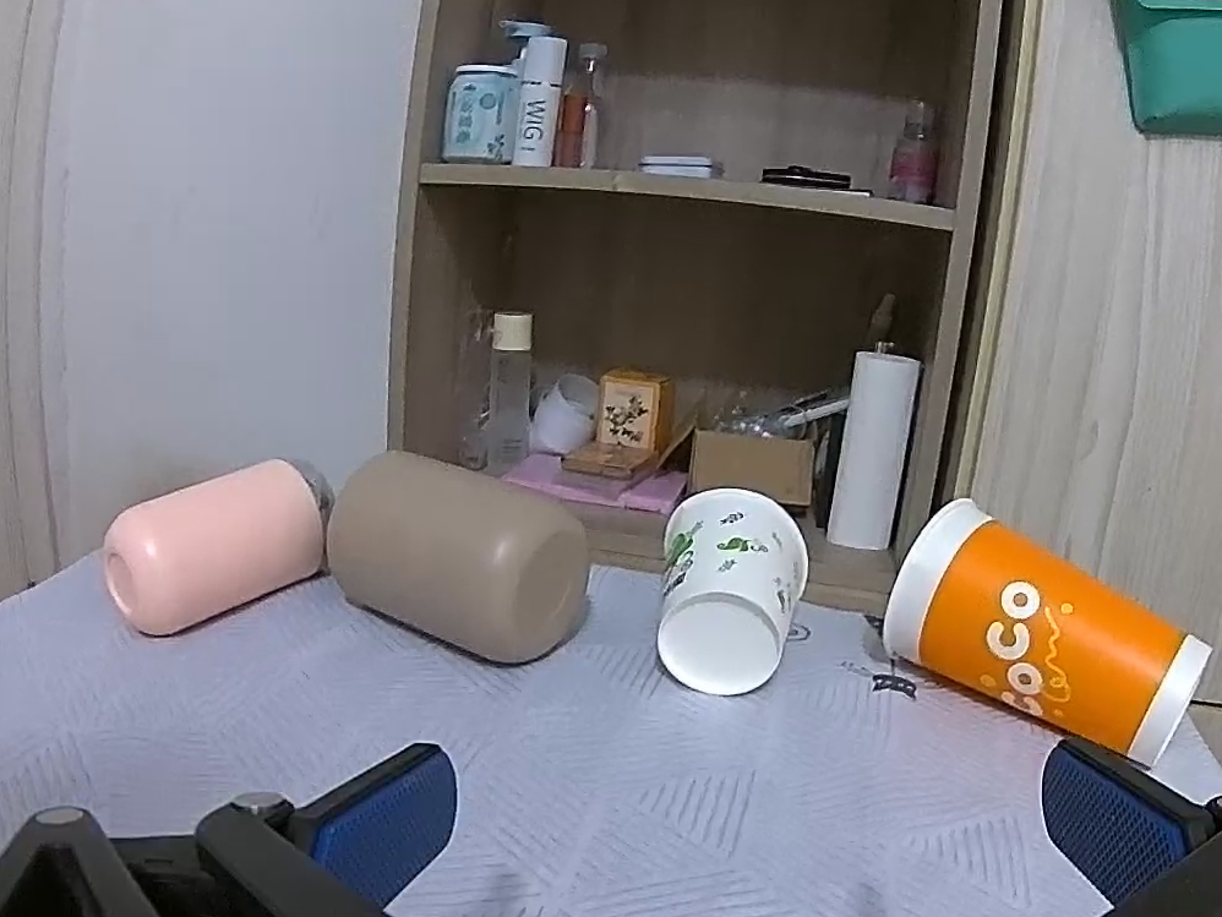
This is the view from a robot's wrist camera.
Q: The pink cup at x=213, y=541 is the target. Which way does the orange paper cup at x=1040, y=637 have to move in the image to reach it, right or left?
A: left
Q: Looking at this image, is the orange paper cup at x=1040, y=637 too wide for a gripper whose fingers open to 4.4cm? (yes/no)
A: yes
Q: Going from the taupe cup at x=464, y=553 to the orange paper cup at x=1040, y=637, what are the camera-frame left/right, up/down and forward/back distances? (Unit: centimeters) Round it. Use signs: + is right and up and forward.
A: (24, -4, 1)
